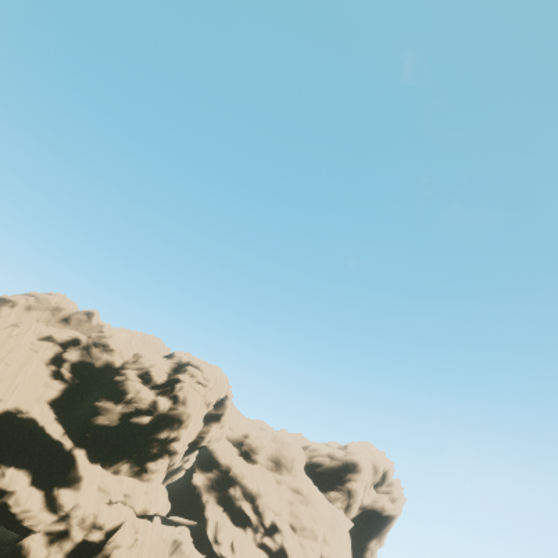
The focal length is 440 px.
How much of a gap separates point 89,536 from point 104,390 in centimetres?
1641

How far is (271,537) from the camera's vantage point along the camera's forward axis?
59177mm

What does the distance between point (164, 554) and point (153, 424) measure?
13.8 m

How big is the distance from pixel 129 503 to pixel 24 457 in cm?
1165

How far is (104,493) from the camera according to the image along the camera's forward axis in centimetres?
4279

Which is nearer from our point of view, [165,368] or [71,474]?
[71,474]

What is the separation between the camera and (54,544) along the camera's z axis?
121 feet

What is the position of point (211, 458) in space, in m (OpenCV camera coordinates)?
(-11.64, 31.45, 72.86)

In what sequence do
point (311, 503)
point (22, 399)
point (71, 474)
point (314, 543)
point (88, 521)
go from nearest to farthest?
point (88, 521) → point (71, 474) → point (22, 399) → point (314, 543) → point (311, 503)

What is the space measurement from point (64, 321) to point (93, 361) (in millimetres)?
9946

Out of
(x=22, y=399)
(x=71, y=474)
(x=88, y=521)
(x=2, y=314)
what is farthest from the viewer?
(x=2, y=314)

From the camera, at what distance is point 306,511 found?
214 feet

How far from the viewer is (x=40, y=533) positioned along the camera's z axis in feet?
121

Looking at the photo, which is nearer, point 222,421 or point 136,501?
point 136,501

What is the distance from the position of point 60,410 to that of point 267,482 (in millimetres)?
35543

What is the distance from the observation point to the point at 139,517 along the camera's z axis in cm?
4383

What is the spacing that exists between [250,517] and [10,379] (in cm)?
3716

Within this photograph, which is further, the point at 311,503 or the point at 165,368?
the point at 311,503

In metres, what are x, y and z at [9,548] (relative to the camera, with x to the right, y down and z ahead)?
(-24.17, 24.33, 36.47)

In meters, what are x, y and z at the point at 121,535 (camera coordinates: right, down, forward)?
(-15.00, 24.56, 39.15)

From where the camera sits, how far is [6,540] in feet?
127

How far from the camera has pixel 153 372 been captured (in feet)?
178

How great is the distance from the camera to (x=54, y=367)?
53.0m
